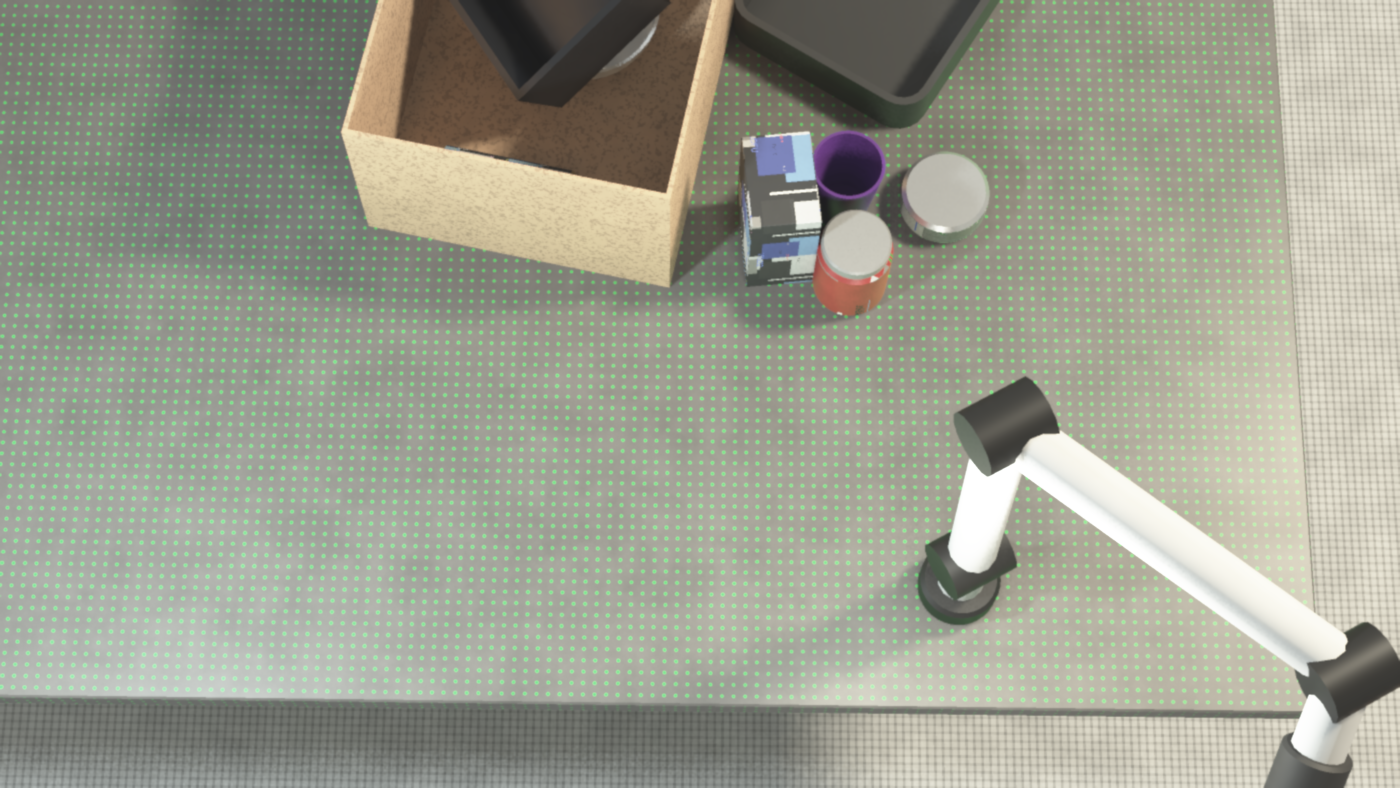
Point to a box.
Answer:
(778, 208)

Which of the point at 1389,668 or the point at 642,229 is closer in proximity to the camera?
the point at 1389,668

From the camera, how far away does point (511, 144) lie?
2.486 meters

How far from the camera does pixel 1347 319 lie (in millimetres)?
3443

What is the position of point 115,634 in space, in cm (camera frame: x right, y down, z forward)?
(-53.9, 22.2, 232.8)

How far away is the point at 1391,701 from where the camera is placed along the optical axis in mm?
3277

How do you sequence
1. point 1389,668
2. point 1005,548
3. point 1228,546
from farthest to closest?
point 1228,546 > point 1005,548 > point 1389,668

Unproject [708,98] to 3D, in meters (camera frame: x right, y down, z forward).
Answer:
(0.008, -0.286, 2.440)

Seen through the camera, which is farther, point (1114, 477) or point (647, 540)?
point (647, 540)

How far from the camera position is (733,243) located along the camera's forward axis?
2.459 m

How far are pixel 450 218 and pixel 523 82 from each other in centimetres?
14.6

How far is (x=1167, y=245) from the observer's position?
246.5 centimetres

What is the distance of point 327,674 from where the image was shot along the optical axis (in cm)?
231.9

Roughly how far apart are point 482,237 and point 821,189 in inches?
12.97

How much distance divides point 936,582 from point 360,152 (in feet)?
2.151

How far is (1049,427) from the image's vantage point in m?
1.923

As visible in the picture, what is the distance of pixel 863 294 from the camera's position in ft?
7.805

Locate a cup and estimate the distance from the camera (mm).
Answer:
[847, 172], 2453 mm

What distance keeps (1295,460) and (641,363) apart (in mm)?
629
